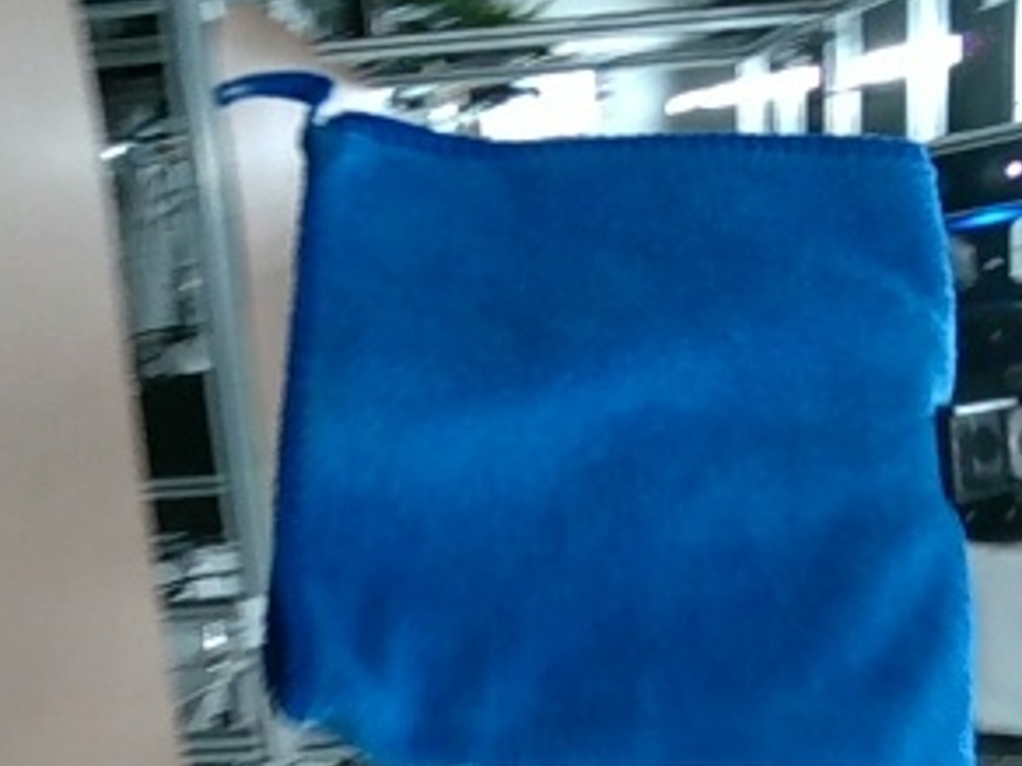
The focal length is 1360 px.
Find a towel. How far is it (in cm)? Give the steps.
Location: (624, 547)
Edges: (280, 455), (937, 433)
Size in the image = sqrt((937 - 280)^2 + (455 - 433)^2) = 657 px
Actual size: about 14.3 cm
Depth = focal length * actual size / size in the image = 1360 * 14.3 / 657 = 29.6 cm
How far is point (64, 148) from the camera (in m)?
1.289
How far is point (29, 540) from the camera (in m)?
1.123
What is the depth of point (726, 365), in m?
0.297
